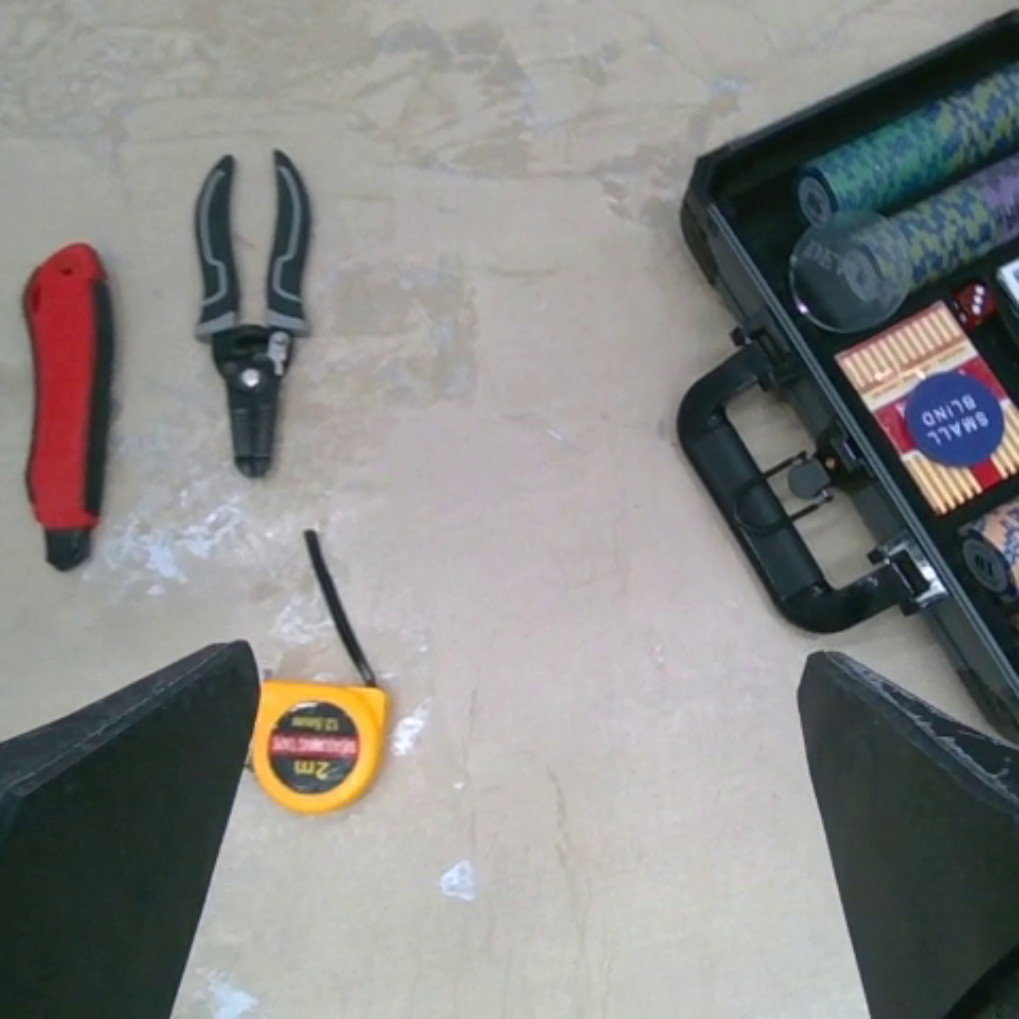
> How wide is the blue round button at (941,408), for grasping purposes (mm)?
about 48 mm
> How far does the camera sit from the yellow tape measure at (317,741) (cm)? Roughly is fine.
about 40 cm
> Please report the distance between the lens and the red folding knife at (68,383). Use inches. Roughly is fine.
about 17 in
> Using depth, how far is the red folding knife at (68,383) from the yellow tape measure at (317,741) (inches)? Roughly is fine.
about 8 in
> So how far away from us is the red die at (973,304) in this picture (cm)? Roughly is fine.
about 46 cm
